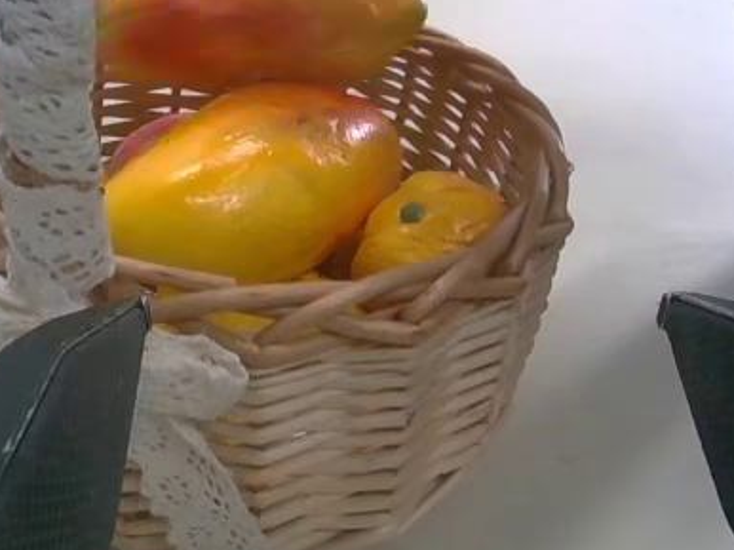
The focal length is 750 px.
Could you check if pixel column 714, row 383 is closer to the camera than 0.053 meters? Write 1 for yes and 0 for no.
0

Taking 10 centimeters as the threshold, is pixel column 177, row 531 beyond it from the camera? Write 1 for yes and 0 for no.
1

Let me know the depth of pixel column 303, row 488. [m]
Pixel column 303, row 488 sits about 0.180 meters away.

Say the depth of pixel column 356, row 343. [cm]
The camera is 15.7 centimeters from pixel column 356, row 343.

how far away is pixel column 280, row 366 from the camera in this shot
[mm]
It's about 152 millimeters away.

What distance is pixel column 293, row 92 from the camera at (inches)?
That's 9.3 inches.

